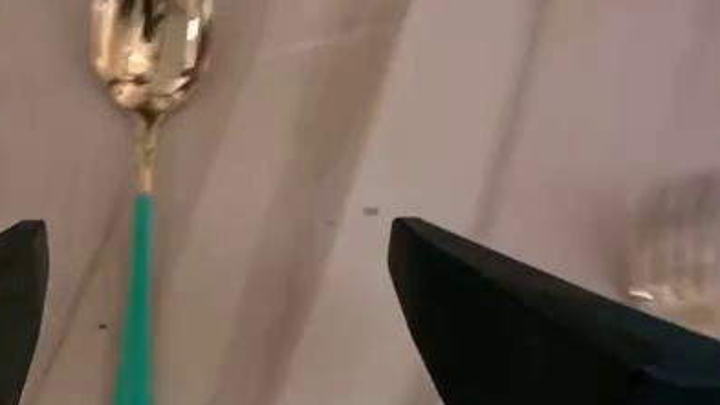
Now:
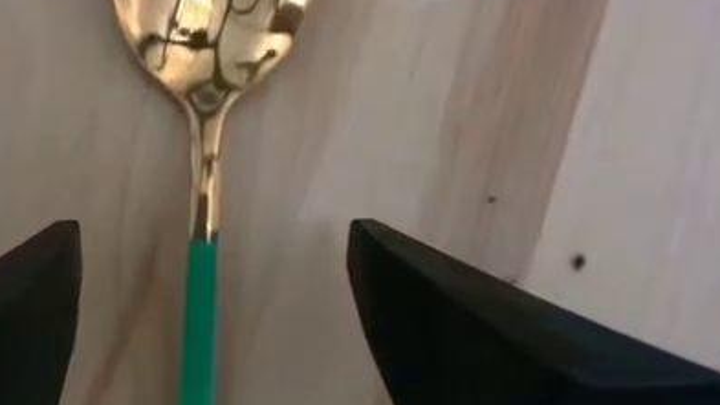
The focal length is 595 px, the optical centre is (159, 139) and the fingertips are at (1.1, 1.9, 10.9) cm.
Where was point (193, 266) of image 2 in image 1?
[137, 218]
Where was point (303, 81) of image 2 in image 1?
[208, 105]
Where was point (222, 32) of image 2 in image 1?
[152, 75]
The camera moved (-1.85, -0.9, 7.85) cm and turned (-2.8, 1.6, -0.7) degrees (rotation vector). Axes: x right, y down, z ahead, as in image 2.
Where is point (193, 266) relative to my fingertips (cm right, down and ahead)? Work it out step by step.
Match in image 1: (137, 218)
Lens distortion: small
Without the rotation = (137, 218) rotated by (2.8, -1.6, 0.7) degrees = (120, 188)
Parallax in y = 188 - 266 = -78 px
Pixels from centre = 188 - 139 = 49 px
Depth = (focal length * move down - pixels from centre * move ahead) / parallax = (595 * (-0.9) - 49 * 7.85) / (-78) = (-535.5 - 384.65) / (-78) = -920.15 / (-78) = 11.8 cm
Right of the camera = (x - centre x) * depth / focal length = (193 - 159) * 11.8 / 595 = 0.7 cm
Down from the camera = (y - centre y) * depth / focal length = (266 - 139) * 11.8 / 595 = 2.5 cm
Offset = (right, down, depth) - fingertips = (0.7, 2.5, 11.8) - (1.1, 1.9, 10.9) = (-0.4, 0.6, 0.9) cm
Is that point where the fingertips would close? maybe
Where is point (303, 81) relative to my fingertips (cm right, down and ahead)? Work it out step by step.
Match in image 1: (208, 105)
Lens distortion: small
Without the rotation = (208, 105) rotated by (2.8, -1.6, 0.7) degrees = (192, 76)
Parallax in x = 192 - 303 = -111 px
Pixels from centre = 192 - 159 = 33 px
Depth = (focal length * move right - pixels from centre * move ahead) / parallax = (595 * (-1.85) - 33 * 7.85) / (-111) = (-1100.75 - 259.05) / (-111) = -1359.8 / (-111) = 12.3 cm
Right of the camera = (x - centre x) * depth / focal length = (303 - 159) * 12.3 / 595 = 3.0 cm
Down from the camera = (y - centre y) * depth / focal length = (81 - 139) * 12.3 / 595 = -1.2 cm
Offset = (right, down, depth) - fingertips = (3.0, -1.2, 12.3) - (1.1, 1.9, 10.9) = (1.9, -3.1, 1.4) cm
Is that point where the fingertips would close? no
